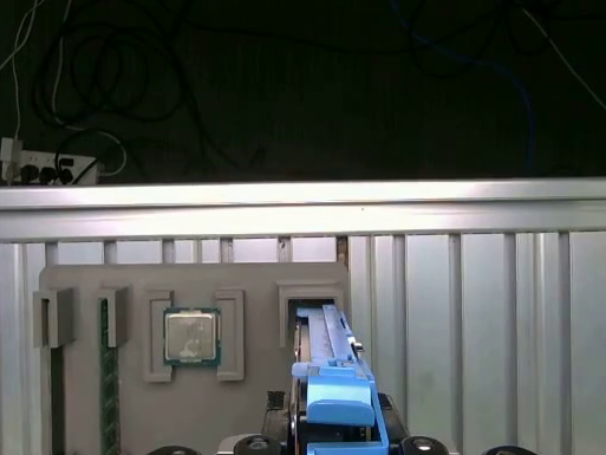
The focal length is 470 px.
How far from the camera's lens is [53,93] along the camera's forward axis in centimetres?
113.8

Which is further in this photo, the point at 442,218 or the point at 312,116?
the point at 312,116

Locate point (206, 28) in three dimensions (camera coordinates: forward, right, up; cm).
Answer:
(113.9, -23.6, 48.4)

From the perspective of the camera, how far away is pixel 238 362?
30.4cm

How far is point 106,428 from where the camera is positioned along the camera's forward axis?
0.290 meters

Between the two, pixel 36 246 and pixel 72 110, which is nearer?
pixel 36 246

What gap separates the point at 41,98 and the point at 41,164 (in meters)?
0.166

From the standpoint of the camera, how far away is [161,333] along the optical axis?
30.1 cm

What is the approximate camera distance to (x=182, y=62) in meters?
1.140

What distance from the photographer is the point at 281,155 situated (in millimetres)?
1146

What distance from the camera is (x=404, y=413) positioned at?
0.326 meters

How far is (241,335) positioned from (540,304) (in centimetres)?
21.1

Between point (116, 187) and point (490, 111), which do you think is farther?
point (490, 111)

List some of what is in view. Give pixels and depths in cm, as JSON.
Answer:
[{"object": "disk", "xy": [326, 337], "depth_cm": 19.4}, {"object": "grey parts tray", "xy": [252, 277], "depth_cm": 31.4}]

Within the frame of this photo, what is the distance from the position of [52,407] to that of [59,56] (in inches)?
42.82

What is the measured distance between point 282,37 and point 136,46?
0.358m

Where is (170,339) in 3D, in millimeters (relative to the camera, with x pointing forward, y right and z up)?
(300, -85, -72)

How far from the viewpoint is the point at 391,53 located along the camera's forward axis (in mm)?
1154
